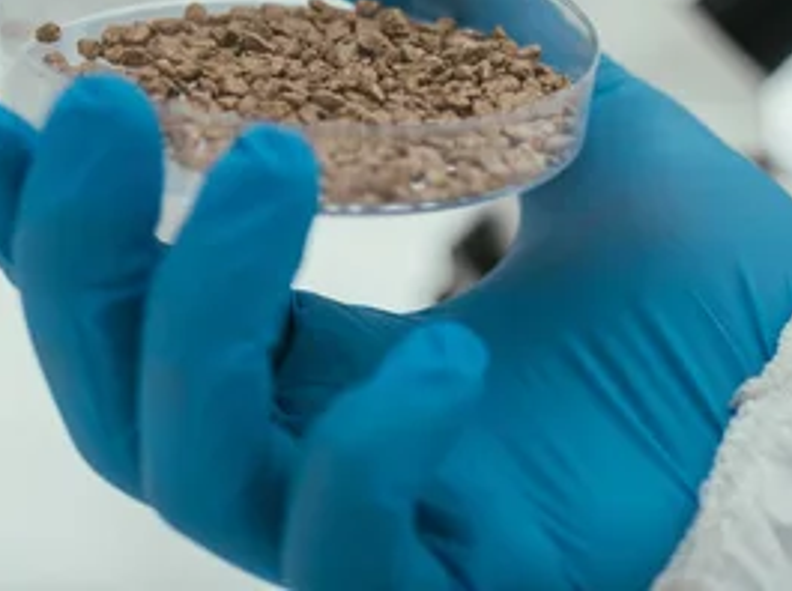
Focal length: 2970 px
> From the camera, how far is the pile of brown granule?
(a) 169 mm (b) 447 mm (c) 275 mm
b
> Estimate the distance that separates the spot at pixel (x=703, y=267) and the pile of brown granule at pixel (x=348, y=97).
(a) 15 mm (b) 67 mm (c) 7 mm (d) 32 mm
b
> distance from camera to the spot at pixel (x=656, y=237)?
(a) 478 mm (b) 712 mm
a
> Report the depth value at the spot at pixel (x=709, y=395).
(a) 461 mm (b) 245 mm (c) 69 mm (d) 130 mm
a
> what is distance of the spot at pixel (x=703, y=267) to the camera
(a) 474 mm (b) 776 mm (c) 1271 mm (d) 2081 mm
a
